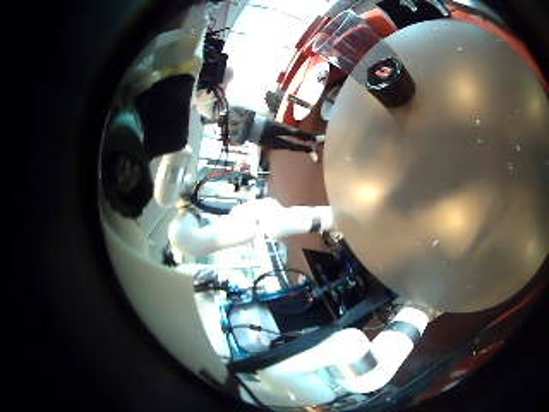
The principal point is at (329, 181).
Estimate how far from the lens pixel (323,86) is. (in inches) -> 49.4 in
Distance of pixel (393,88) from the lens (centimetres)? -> 23.9 cm
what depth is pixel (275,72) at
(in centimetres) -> 336.9 cm
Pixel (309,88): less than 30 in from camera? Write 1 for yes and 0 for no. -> 0
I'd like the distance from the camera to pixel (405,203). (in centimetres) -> 27.2 cm
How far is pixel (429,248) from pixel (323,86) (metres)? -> 1.631 m
